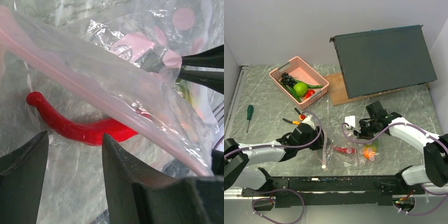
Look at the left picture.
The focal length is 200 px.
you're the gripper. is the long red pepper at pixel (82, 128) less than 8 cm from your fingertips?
Yes.
